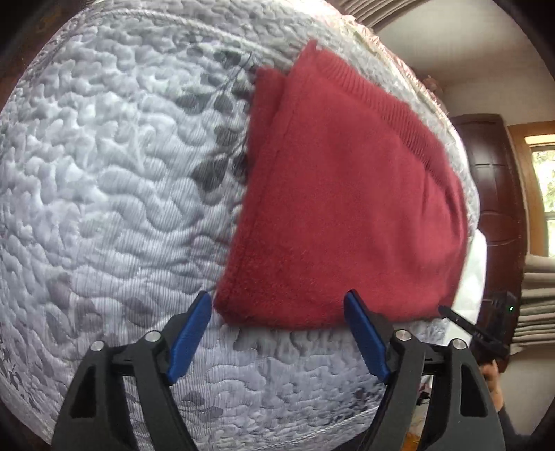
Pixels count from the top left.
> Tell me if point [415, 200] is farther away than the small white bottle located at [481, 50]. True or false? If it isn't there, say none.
none
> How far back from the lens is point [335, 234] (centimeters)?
approximately 18.3 centimeters
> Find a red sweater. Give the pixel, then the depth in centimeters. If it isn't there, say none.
[343, 194], 18.8 centimeters
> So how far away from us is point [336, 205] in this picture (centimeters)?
approximately 18.4 centimeters
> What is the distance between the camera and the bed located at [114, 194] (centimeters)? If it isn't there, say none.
approximately 11.4 centimeters
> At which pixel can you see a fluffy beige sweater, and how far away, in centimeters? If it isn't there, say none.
none
